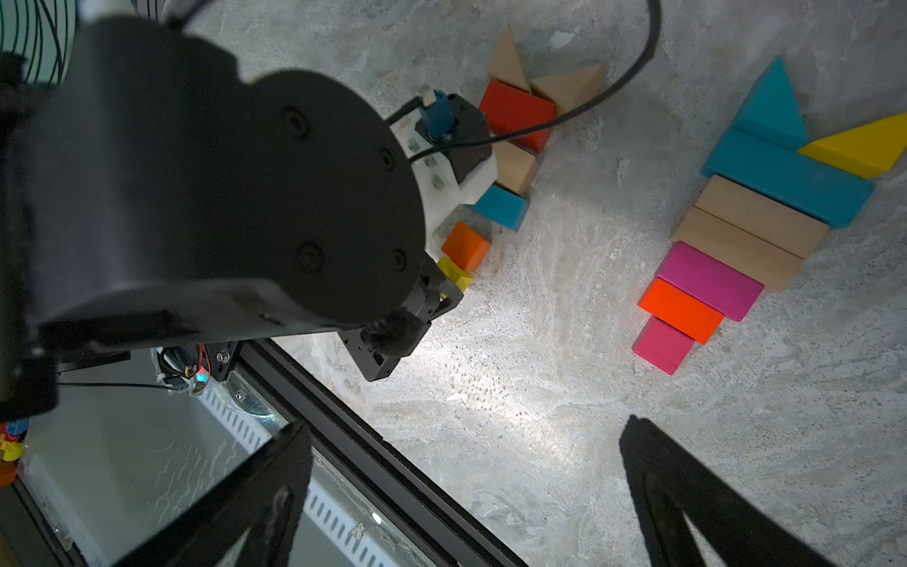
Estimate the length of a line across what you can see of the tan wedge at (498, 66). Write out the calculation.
Actual span ≈ 2.9 cm
Edges: (487, 70), (520, 59)
Span in pixels = √((520 - 487)² + (70 - 59)²) = 35 px
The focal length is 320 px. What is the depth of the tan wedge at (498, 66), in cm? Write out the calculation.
Depth = focal length × actual span / span in pixels = 320 × 2.9 / 35 = 26.5 cm
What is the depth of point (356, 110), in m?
0.106
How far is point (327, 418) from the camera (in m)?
0.349
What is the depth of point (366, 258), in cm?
9.9
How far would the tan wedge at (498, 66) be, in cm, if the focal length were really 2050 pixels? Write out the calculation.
Depth = focal length × actual span / span in pixels = 2050 × 2.9 / 35 = 169.9 cm
